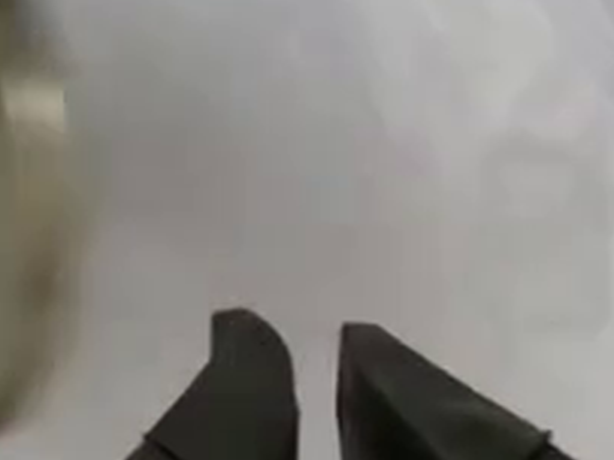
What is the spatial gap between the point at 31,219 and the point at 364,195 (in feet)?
0.18

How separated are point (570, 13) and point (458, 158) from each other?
0.094ft

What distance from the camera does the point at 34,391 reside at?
0.17 meters

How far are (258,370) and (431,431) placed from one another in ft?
0.06

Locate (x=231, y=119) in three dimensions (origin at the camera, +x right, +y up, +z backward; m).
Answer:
(-0.013, 0.018, -0.160)

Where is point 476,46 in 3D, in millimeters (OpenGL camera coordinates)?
(27, 29, -158)

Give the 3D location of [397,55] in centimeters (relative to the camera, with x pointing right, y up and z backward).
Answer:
(1.4, 2.8, -15.8)

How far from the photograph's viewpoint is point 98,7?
0.16m

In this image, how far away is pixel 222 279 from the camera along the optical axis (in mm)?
163

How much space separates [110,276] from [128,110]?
28 mm

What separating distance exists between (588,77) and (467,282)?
38 mm

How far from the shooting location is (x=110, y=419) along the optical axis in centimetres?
16.7

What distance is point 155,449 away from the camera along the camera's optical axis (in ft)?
0.25

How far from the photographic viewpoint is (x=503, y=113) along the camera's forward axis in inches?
6.28

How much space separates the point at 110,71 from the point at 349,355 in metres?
0.08

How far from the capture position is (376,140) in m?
0.16

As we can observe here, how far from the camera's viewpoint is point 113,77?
0.521 ft

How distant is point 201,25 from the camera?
15.8 cm
